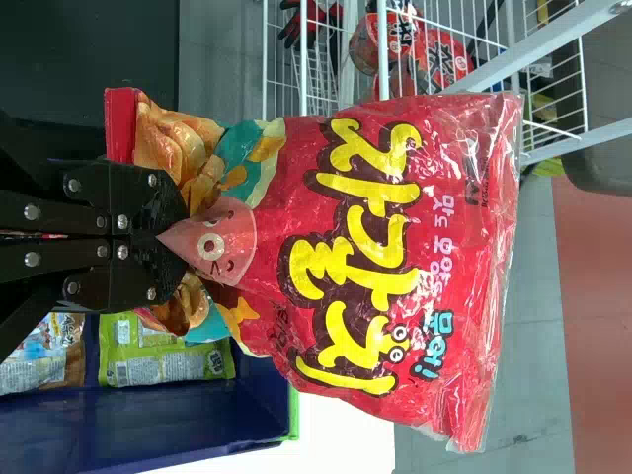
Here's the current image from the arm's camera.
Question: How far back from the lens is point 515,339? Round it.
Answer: From the lens, point 515,339 is about 1.6 metres away.

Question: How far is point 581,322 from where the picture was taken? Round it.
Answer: Measured from the camera, point 581,322 is 1.7 metres away.

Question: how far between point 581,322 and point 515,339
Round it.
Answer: Going straight from point 581,322 to point 515,339 covers 0.4 metres.

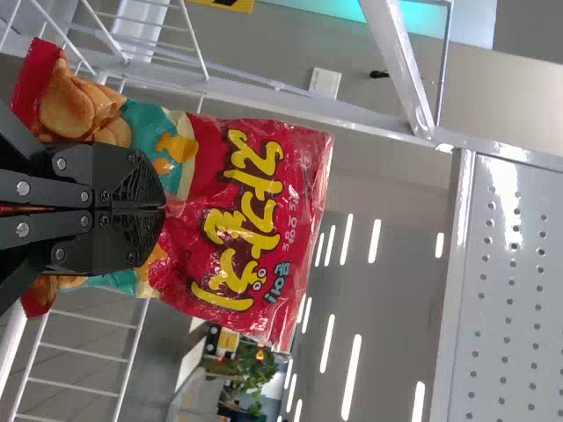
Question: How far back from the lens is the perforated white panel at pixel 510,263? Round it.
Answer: From the lens, the perforated white panel at pixel 510,263 is about 0.3 metres away.

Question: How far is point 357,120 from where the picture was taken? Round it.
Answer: Measured from the camera, point 357,120 is 0.3 metres away.

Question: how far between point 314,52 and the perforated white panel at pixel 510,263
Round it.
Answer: Going straight from point 314,52 to the perforated white panel at pixel 510,263 covers 1.4 metres.

